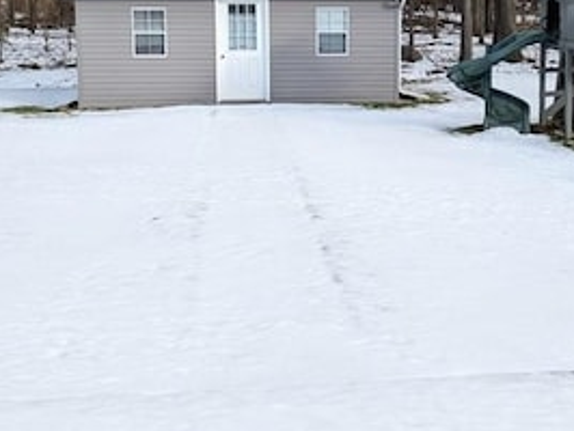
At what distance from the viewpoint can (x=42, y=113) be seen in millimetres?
16477

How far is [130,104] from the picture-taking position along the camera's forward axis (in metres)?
17.4

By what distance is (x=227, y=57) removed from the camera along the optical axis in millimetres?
17441

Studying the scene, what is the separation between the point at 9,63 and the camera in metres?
28.0

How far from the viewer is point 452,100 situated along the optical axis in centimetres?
1810

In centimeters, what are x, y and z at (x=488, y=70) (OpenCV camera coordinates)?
(331, -238, 1358)

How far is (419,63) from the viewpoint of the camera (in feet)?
85.6

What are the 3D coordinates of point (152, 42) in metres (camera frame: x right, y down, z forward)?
(-2.75, -3.57, 17.28)

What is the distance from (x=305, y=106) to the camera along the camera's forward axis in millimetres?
17058

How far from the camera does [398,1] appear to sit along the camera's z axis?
17.5 m

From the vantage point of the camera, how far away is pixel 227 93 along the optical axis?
17484mm
